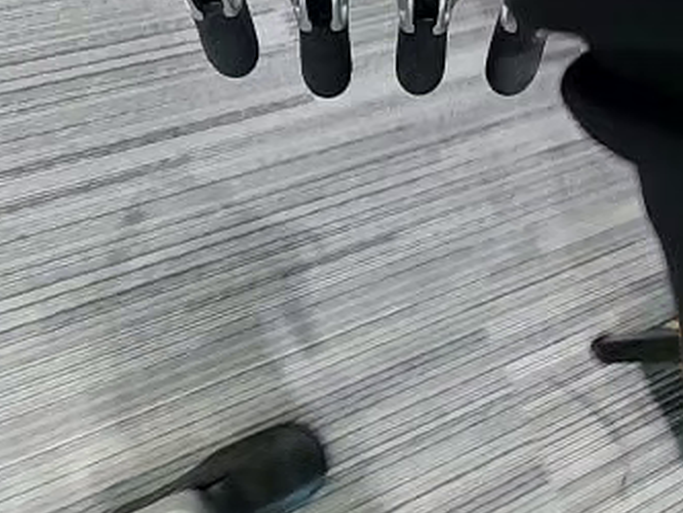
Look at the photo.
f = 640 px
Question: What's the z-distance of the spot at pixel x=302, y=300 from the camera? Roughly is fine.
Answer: 58cm

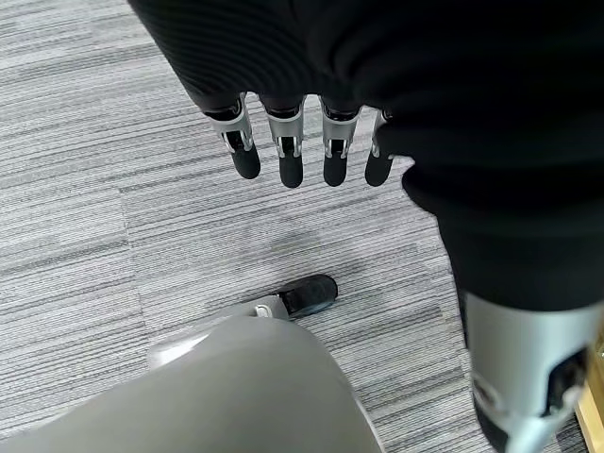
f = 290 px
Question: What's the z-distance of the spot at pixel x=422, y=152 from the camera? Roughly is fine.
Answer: 6cm

